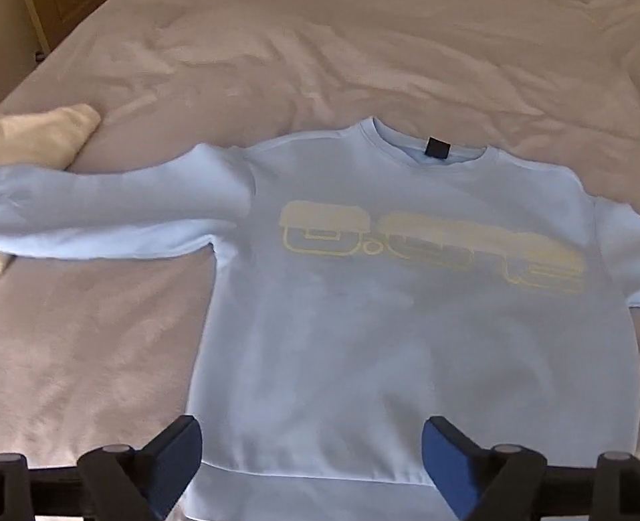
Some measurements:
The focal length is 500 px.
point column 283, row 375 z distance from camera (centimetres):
48.0
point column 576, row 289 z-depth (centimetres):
54.8
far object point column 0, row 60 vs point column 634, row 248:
point column 0, row 60
